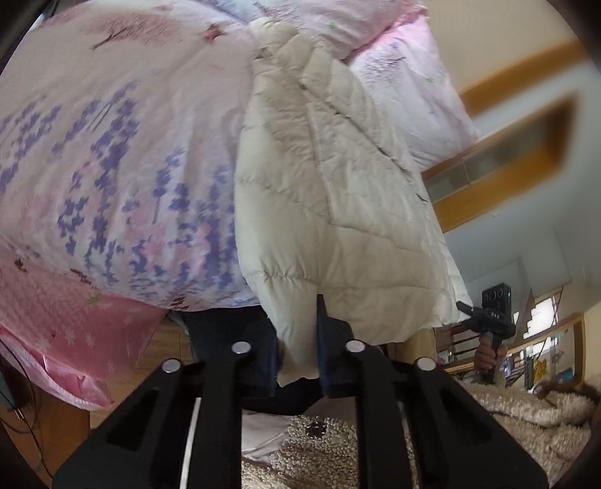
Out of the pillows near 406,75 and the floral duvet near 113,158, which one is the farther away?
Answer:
pillows
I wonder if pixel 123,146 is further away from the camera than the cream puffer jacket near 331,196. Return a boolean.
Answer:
False
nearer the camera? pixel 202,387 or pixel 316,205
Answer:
pixel 202,387
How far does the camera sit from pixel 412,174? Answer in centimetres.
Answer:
43.3
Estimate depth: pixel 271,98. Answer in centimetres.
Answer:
15.8
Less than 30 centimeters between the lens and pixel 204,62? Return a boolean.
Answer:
True
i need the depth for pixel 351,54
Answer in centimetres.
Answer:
42.2
